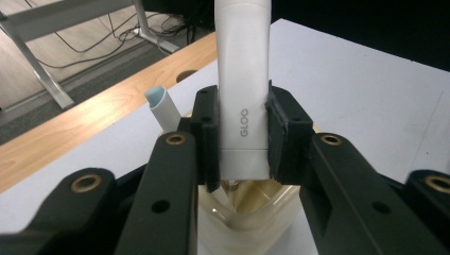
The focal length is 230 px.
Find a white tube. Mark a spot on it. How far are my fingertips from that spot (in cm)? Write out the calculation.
Where the fingertips would meet: pixel (235, 117), depth: about 10.8 cm
White tube: pixel (162, 107), depth: about 11.9 cm
Forward = object depth - fingertip depth = 11.9 - 10.8 = 1.1 cm
Right of the fingertips: about -3.7 cm
Down from the fingertips: about -0.5 cm
Distance = sqrt(forward^2 + right^2 + down^2) = sqrt(1.1^2 + (-3.7)^2 + (-0.5)^2) = 3.9 cm
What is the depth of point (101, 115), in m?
0.332
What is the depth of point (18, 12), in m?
1.175
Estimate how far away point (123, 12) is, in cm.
213.1
